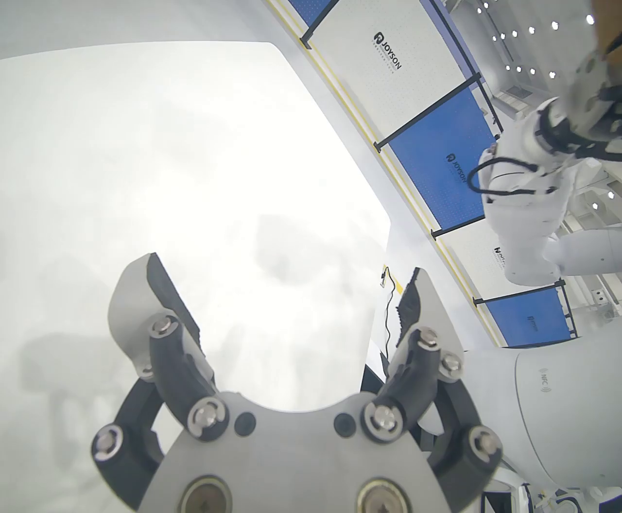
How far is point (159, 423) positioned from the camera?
18.7 centimetres

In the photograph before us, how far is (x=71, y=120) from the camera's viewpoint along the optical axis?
8.12 inches

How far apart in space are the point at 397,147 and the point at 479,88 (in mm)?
920

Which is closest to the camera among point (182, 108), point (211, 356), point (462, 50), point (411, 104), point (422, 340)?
point (422, 340)

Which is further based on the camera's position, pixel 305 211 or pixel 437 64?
pixel 437 64

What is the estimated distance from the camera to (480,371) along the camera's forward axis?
409 millimetres

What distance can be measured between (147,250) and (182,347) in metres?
0.193

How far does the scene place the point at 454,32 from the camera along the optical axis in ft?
6.375

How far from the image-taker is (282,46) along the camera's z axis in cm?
213.1

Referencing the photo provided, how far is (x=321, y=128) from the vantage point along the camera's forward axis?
23.31 inches

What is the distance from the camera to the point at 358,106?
105.52 inches

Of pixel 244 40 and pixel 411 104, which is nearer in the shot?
pixel 244 40

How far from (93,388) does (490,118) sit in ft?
10.757

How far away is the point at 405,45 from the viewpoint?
2149 mm

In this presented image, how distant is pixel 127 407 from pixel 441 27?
3.206 m

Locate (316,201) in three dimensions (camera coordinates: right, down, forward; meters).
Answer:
(0.037, -0.118, 0.465)

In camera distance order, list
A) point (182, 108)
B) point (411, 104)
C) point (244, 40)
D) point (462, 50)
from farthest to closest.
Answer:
point (411, 104) > point (462, 50) > point (244, 40) > point (182, 108)

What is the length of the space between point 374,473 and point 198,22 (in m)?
2.208

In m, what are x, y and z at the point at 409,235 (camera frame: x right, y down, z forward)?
(1.334, -0.296, 2.748)

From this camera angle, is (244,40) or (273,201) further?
(244,40)

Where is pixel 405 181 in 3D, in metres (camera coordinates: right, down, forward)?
(1.383, -1.019, 2.952)

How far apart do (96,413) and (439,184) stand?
11.288 feet

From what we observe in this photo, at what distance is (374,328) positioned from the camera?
5.128ft
